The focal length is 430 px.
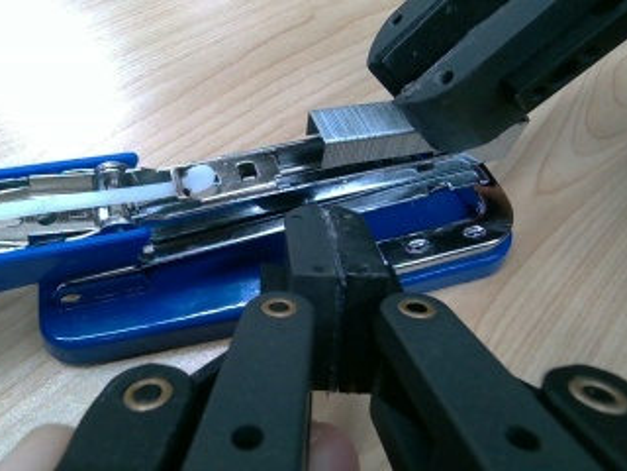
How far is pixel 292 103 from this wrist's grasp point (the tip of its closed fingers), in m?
0.081

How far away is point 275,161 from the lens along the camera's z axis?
104 mm

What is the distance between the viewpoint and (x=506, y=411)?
0.157 ft

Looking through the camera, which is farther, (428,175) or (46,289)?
(428,175)

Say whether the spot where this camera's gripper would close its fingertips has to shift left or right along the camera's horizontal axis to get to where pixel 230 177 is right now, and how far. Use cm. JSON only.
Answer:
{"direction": "left", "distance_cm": 2.0}

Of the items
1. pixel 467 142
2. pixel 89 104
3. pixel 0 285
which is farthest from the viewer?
pixel 89 104

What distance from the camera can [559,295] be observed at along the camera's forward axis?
0.132m

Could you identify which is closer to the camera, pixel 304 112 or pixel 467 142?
pixel 467 142

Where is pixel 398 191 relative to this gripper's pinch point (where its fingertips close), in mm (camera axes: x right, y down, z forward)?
(23, -19, 3)

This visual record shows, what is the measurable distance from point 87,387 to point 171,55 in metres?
0.137

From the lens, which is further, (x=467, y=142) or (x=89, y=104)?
(x=89, y=104)

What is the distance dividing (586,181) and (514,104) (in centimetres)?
8.6

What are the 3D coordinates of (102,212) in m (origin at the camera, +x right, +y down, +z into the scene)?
(-0.046, -0.005, 0.090)

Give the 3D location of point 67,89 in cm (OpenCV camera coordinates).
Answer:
(-9.5, -5.6, 15.6)

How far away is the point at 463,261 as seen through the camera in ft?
0.399

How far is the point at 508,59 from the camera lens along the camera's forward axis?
89 mm

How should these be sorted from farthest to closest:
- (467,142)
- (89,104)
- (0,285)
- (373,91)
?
(373,91), (89,104), (467,142), (0,285)

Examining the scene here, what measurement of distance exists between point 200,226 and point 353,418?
59 millimetres

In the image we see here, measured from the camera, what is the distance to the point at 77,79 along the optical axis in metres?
0.160

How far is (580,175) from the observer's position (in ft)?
0.536

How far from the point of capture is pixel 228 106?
0.161 m

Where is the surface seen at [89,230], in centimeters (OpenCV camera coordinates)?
(-4.8, -0.1, 8.7)

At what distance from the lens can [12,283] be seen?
0.085 m

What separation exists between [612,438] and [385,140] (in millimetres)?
73

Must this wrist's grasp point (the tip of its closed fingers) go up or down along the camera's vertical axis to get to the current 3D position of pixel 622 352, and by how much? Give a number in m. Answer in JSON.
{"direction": "down", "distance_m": 0.025}

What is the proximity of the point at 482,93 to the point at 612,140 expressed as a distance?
0.386 ft
